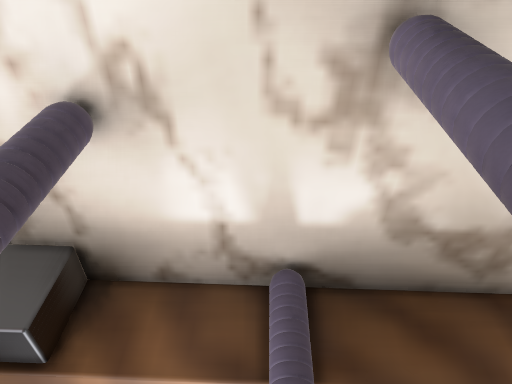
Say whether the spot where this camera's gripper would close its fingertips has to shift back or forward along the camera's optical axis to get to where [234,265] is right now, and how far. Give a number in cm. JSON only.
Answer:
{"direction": "forward", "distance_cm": 3.9}

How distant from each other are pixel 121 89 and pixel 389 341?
15.3cm

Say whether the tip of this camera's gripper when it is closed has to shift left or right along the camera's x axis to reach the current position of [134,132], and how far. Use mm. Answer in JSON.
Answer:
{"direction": "left", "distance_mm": 44}

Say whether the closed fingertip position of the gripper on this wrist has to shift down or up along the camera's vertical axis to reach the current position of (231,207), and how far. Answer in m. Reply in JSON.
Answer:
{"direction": "down", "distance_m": 0.018}

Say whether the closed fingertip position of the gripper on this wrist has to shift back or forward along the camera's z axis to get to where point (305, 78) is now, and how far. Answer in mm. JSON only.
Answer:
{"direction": "back", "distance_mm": 20}

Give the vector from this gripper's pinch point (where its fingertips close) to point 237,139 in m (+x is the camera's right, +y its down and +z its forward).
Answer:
(-0.006, -0.008, -0.005)

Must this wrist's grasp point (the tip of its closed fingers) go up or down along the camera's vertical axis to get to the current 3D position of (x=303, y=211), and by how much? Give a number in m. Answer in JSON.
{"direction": "down", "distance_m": 0.020}

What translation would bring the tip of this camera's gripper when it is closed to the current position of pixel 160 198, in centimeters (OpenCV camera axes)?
(-4.0, 1.4, 1.4)

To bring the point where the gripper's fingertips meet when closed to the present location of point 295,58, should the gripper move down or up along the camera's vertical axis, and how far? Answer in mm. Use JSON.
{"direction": "up", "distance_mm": 31}

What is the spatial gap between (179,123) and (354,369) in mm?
124

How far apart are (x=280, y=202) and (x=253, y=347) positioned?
0.066 metres

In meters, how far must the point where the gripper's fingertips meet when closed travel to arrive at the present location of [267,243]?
0.046

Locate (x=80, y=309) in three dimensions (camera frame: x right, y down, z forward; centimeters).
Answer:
(-8.4, 5.6, 17.4)

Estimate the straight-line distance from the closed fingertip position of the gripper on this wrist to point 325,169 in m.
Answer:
0.028

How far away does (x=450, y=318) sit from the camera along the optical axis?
174mm

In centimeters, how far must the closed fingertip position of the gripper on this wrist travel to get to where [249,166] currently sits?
0.3

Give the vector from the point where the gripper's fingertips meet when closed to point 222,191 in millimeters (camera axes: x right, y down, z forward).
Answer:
(-13, 11, 10)

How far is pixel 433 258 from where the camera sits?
17.2 cm

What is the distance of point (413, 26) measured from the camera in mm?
96

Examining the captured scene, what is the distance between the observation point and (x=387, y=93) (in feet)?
0.403
